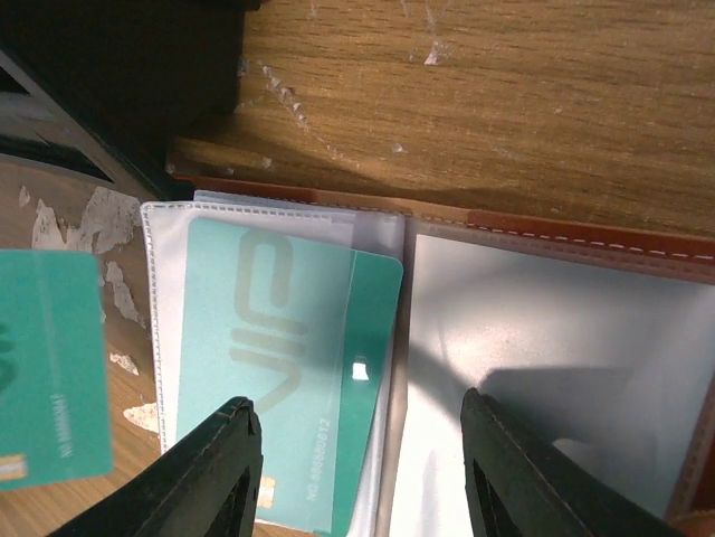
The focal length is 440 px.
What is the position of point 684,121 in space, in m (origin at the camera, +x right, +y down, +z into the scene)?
(0.060, -0.027, 0.079)

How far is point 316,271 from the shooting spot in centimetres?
10.5

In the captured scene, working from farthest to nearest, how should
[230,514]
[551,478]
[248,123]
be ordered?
[248,123], [230,514], [551,478]

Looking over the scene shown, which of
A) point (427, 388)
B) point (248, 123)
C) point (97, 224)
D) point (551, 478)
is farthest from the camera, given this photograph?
point (97, 224)

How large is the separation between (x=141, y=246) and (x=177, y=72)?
3.04 inches

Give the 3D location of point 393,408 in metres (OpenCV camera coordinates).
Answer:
(0.009, 0.035, 0.111)

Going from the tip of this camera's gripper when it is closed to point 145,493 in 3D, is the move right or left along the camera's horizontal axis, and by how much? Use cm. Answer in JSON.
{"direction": "left", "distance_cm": 2.8}

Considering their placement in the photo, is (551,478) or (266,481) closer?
(551,478)

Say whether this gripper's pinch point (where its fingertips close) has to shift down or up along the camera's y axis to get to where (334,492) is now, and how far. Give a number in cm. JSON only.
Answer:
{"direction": "down", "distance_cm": 2.8}

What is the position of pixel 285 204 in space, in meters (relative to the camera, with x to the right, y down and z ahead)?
(-0.018, -0.016, 0.106)

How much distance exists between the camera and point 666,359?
80mm

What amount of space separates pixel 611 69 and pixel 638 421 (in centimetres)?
6.8

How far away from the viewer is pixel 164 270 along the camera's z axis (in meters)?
0.116

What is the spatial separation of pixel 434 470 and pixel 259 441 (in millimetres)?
44

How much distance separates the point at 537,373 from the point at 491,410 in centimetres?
1.7

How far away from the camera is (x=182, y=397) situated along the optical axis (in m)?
0.123

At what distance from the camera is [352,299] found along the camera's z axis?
0.105 m

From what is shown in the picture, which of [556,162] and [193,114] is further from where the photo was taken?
[193,114]

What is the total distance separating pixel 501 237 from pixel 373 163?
0.038 meters

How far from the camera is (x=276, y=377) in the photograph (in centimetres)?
11.5

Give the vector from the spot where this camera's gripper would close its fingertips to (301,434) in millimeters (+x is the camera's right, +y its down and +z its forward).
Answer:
(-16, 11, 21)

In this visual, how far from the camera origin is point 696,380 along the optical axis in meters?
0.079

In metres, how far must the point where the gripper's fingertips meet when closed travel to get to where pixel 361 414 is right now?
0.016

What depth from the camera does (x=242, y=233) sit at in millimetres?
107

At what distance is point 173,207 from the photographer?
109 millimetres

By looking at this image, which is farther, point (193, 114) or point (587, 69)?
point (193, 114)

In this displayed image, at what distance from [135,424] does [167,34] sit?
0.500 ft
